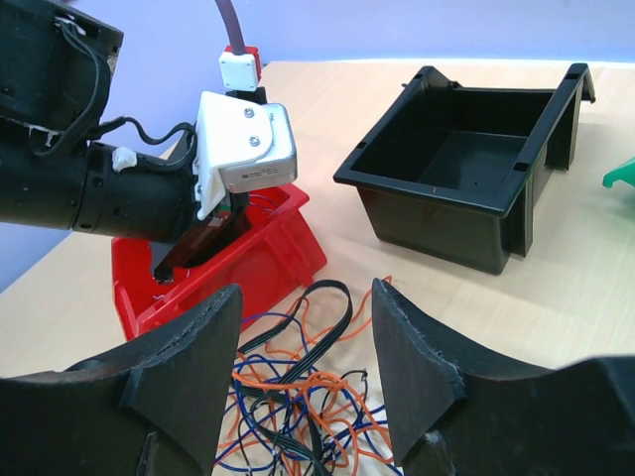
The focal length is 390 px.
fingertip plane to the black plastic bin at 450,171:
18.6cm
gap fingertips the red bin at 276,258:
14.5cm
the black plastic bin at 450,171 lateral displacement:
12.1cm right
